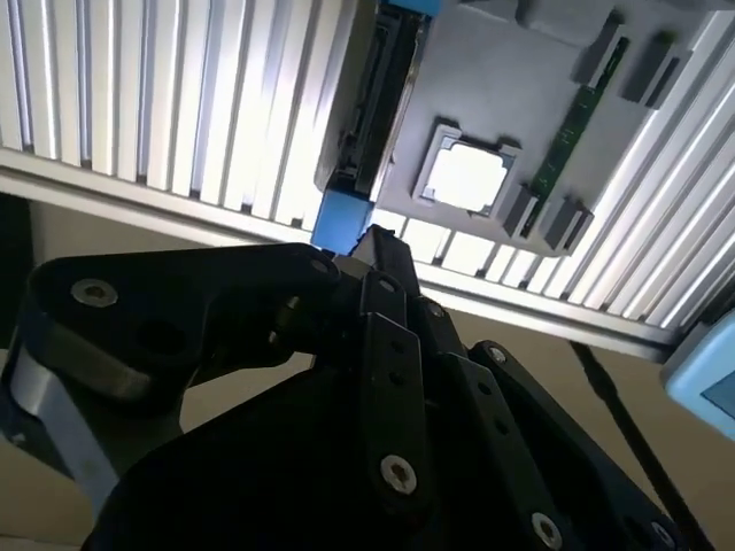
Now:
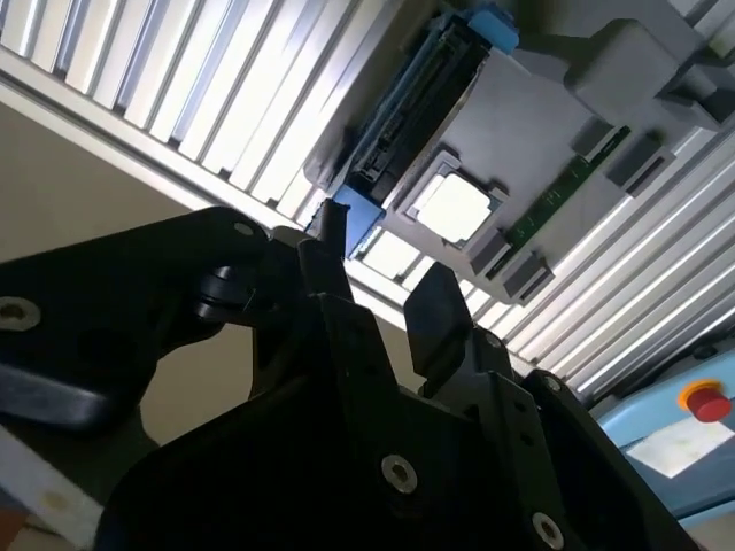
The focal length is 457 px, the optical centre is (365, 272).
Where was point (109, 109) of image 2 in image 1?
[133, 182]
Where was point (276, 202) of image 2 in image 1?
[300, 221]
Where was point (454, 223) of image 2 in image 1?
[473, 191]
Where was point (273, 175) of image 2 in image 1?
[289, 196]
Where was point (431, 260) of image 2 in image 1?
[464, 235]
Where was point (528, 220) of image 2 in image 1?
[549, 167]
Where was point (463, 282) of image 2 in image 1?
[502, 248]
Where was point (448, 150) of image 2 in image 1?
[445, 123]
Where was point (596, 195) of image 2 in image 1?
[617, 119]
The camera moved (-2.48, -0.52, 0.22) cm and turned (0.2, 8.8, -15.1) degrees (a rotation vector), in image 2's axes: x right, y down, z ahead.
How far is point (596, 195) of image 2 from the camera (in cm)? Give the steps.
Same point in image 1: (617, 119)
Lens distortion: small
With the camera's turn undone = (617, 119) rotated by (-0.2, -8.8, 15.1) degrees = (560, 189)
Shift in x = 560 - 596 = -36 px
Pixels from centre = 560 - 365 = 195 px
Depth = (focal length * move right - pixels from centre * move ahead) / shift = (457 * (-2.48) - 195 * 0.22) / (-36) = (-1133.36 - 42.9) / (-36) = -1176.26 / (-36) = 32.7 cm
